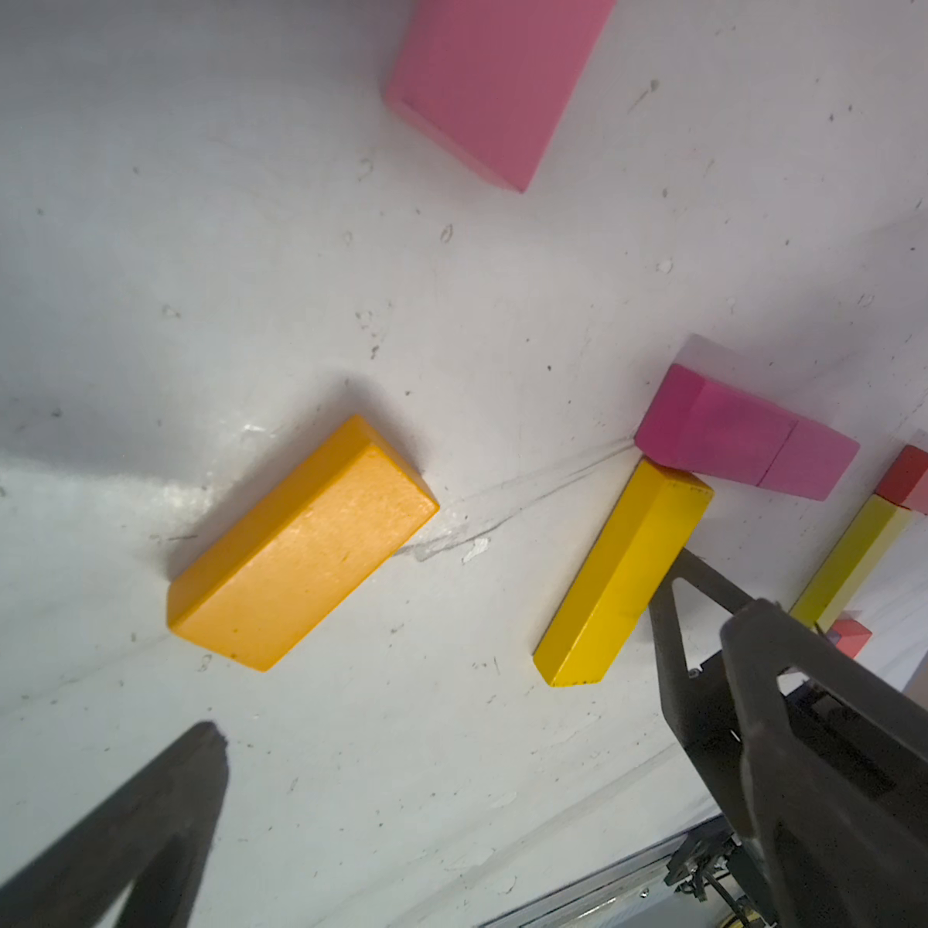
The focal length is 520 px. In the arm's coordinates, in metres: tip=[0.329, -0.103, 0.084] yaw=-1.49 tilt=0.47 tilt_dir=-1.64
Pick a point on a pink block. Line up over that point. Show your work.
Pink block: pixel (496, 80)
Where the gripper would land: (398, 563)
Error right in the image ≈ 0.026 m
Error up in the image ≈ 0.099 m
Image right, in the arm's axes = (cos(yaw), sin(yaw)) = (cos(-1.49), sin(-1.49)) = (0.081, -0.997)
Image up, in the arm's axes = (-sin(yaw), cos(yaw)) = (0.997, 0.081)
Move = error right * image right + error up * image up = 0.026 * (0.081, -0.997) + 0.099 * (0.997, 0.081) = (0.101, -0.018) m
Goal = tip + move = (0.329, -0.103) + (0.101, -0.018) = (0.430, -0.121) m
Length of the move = sqrt(0.101^2 + (-0.018)^2) = 0.103 m
Already lined up (within 0.02 m)? 0.103 >= 0.02, so no
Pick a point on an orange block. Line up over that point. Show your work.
Orange block: pixel (303, 542)
Where the gripper would land: (398, 563)
Error right in the image ≈ -0.022 m
Error up in the image ≈ 0.015 m
Image right, in the arm's axes = (cos(yaw), sin(yaw)) = (cos(-1.49), sin(-1.49)) = (0.081, -0.997)
Image up, in the arm's axes = (-sin(yaw), cos(yaw)) = (0.997, 0.081)
Move = error right * image right + error up * image up = -0.022 * (0.081, -0.997) + 0.015 * (0.997, 0.081) = (0.013, 0.023) m
Goal = tip + move = (0.329, -0.103) + (0.013, 0.023) = (0.342, -0.080) m
Length of the move = sqrt(0.013^2 + 0.023^2) = 0.026 m
Already lined up (within 0.02 m)? 0.026 >= 0.02, so no
